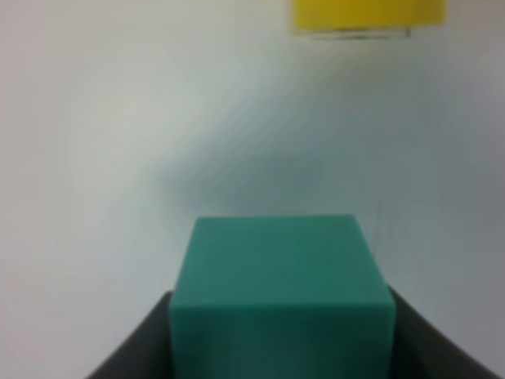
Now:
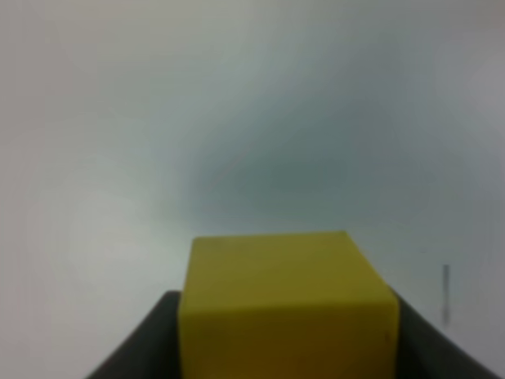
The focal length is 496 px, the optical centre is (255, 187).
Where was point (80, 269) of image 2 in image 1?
out of view
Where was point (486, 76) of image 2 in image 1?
out of view
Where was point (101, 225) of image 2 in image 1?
out of view
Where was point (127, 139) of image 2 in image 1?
out of view
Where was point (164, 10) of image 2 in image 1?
out of view
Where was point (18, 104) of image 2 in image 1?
out of view
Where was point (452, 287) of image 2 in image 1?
out of view
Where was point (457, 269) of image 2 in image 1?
out of view
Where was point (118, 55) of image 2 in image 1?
out of view
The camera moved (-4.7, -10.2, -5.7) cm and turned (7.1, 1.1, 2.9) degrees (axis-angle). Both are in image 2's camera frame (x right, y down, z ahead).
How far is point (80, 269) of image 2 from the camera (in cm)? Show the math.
Match in image 1: out of view, so can't triangulate
Estimated depth ≈ 23.3 cm
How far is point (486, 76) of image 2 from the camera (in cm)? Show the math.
Match in image 1: out of view, so can't triangulate
Estimated depth ≈ 23.0 cm
